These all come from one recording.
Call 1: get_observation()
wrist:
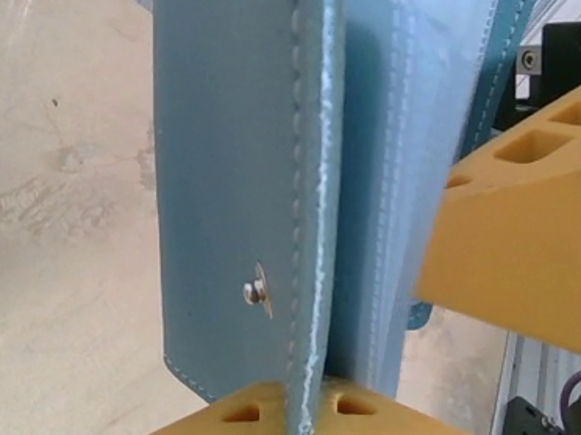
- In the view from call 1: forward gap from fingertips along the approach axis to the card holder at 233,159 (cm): 1.6
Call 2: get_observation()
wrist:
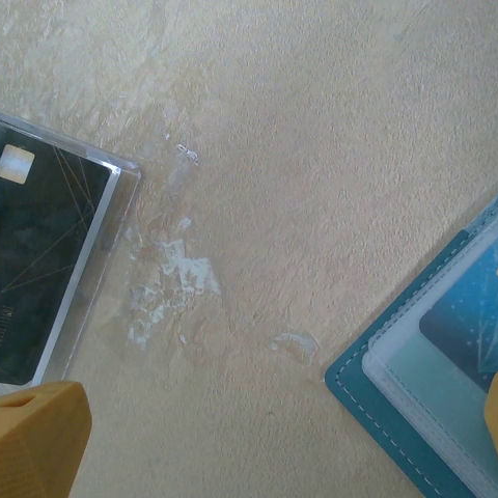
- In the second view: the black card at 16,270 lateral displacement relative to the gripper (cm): 9.1 to the left
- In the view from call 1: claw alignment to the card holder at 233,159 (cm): 1.0 to the left and 3.5 up
